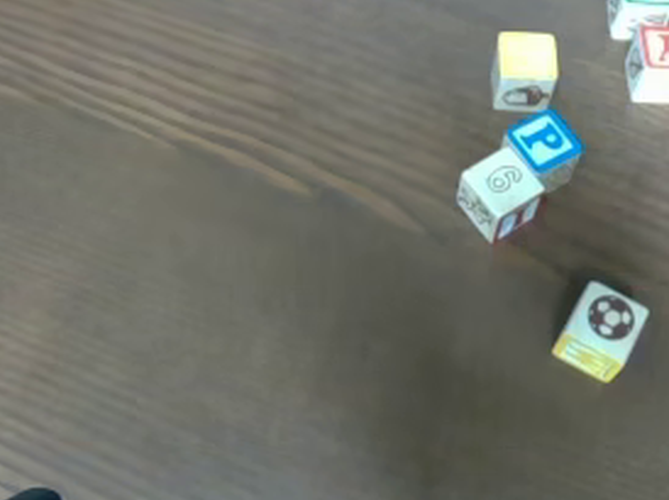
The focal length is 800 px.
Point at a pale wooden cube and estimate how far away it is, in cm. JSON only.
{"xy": [609, 318], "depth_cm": 35.6}
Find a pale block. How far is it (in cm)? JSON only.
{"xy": [501, 186], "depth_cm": 38.1}
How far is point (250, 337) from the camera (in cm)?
36.9
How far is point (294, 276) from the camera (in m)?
0.385
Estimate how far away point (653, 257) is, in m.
0.407
